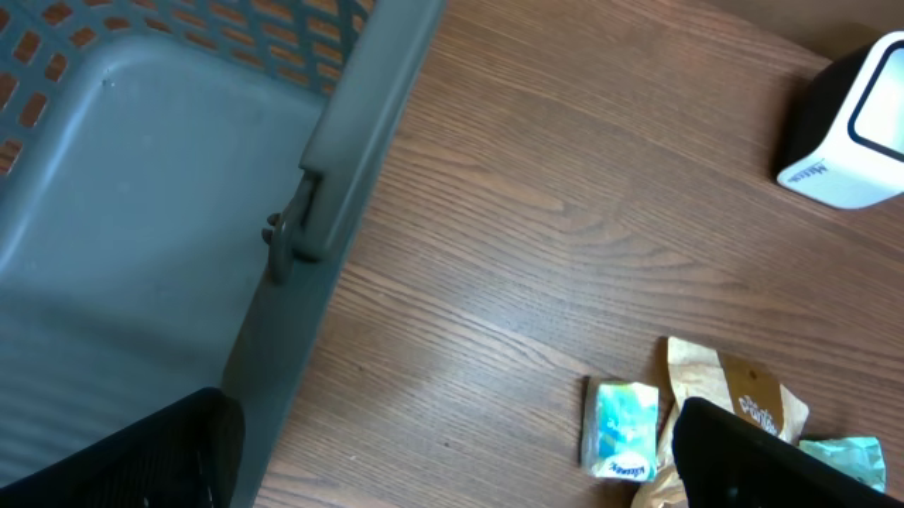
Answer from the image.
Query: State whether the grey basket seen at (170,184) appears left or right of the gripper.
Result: left
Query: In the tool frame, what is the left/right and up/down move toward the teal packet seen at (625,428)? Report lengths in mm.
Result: 132 right, 202 down
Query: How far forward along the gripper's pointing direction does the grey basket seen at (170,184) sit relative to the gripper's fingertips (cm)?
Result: 25.8
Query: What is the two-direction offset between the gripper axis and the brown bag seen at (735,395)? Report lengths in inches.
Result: 8.8 right, 7.3 down
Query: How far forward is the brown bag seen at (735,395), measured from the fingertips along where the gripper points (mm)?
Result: 204
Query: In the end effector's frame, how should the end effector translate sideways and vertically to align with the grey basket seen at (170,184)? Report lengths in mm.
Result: 212 left, 29 down
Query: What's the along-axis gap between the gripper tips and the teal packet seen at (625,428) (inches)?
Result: 7.3
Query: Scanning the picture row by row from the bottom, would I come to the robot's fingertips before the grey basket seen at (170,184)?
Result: yes
